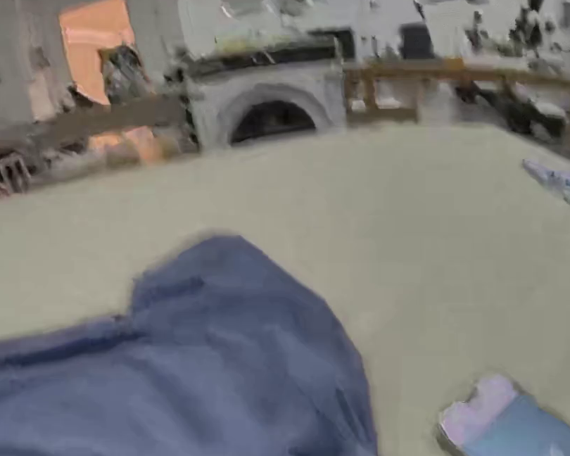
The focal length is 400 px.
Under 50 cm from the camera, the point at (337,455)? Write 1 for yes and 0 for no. 1
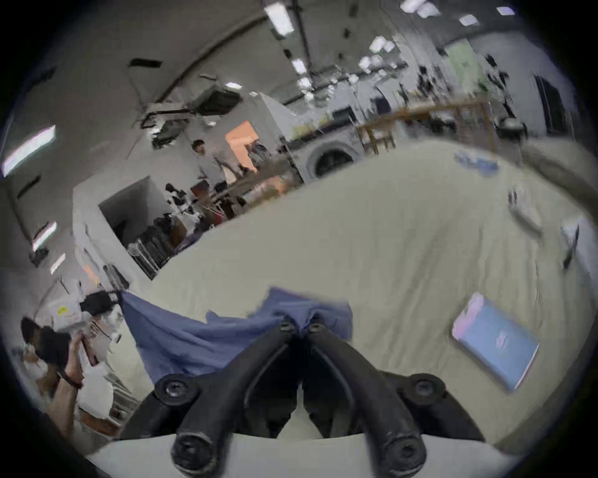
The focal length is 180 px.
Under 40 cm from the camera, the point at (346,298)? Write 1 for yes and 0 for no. 1
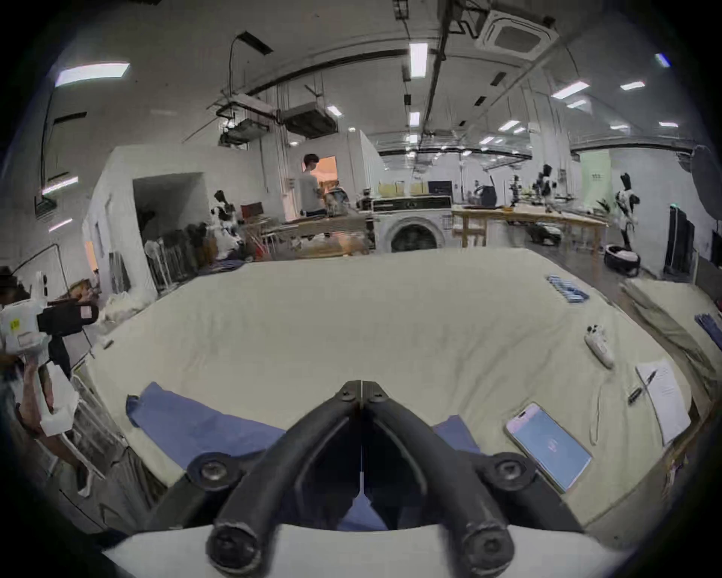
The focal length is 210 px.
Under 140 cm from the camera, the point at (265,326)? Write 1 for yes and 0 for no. 1
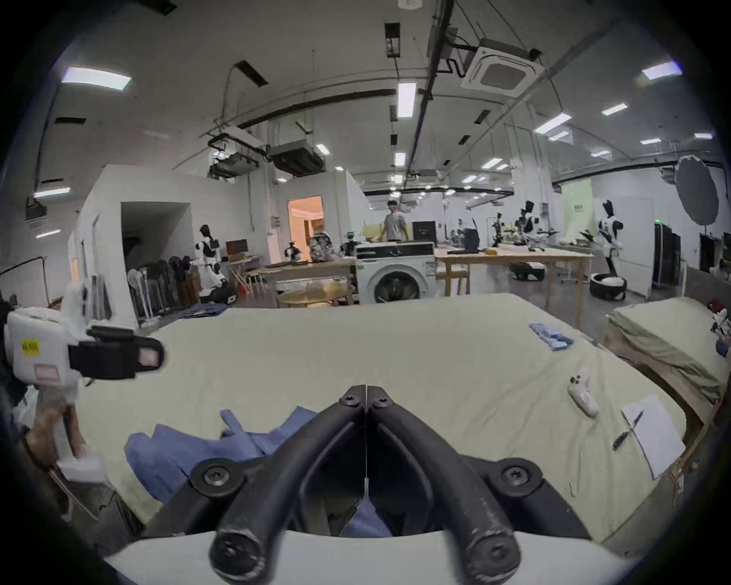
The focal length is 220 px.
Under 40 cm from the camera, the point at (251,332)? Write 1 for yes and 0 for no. 0
